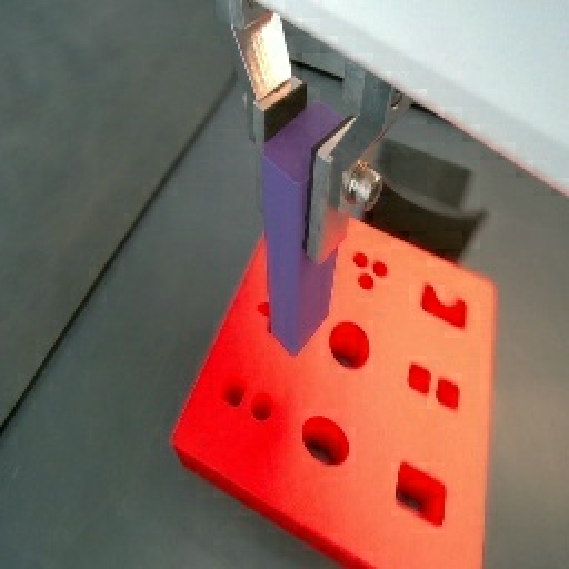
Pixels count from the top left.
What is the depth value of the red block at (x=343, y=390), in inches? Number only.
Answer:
11.2
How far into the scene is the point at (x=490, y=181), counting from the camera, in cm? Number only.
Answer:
48.6
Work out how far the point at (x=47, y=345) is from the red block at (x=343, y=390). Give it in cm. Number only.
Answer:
27.8
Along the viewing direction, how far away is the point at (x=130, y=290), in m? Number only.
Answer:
0.374
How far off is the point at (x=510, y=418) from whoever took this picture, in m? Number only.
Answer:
0.335
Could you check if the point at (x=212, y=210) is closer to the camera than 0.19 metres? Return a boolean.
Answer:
False
